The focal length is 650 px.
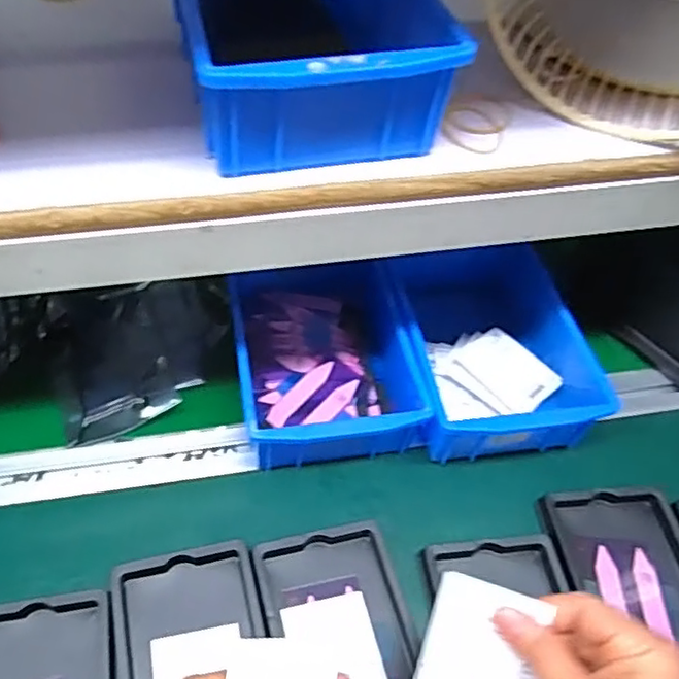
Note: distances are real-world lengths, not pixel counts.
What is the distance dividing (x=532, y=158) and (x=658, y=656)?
0.260 meters

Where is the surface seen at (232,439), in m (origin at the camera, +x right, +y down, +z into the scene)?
(-0.085, 0.079, 0.505)

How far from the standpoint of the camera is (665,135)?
0.387m

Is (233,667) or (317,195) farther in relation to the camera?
(233,667)

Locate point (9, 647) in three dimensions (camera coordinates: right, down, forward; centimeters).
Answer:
(-20.9, 19.6, 38.8)

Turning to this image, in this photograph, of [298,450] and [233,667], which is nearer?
[233,667]

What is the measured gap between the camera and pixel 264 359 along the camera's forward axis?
0.538m

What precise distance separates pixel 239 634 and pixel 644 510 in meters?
0.310

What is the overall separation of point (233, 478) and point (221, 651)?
126 mm

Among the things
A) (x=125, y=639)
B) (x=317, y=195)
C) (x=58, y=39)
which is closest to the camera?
(x=317, y=195)

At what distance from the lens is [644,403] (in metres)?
0.591

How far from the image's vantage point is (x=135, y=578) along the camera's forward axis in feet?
1.365

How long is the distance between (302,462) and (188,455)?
9.1 cm

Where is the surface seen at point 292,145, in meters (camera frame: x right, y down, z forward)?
(-0.025, -0.098, 0.336)

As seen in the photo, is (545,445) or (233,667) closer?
(233,667)

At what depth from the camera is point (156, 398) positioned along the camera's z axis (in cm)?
50.8

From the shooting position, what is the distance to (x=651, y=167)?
39.0cm

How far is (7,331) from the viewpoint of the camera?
0.501 metres

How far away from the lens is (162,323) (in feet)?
1.809

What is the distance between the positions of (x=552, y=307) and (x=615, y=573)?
0.209m

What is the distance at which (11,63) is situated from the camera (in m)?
0.446

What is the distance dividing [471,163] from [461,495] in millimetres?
246

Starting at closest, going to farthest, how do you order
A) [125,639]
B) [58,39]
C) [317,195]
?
1. [317,195]
2. [125,639]
3. [58,39]
